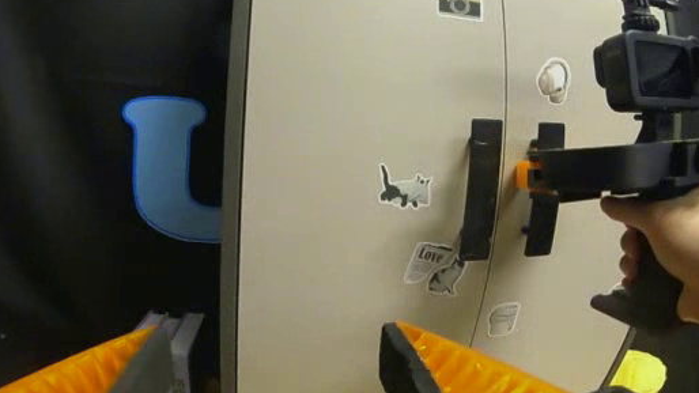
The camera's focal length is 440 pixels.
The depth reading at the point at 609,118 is 17.2 in.
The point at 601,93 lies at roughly 16.9 in from the camera.
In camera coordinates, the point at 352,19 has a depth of 15.1 in.
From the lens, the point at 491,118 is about 16.5 in away.
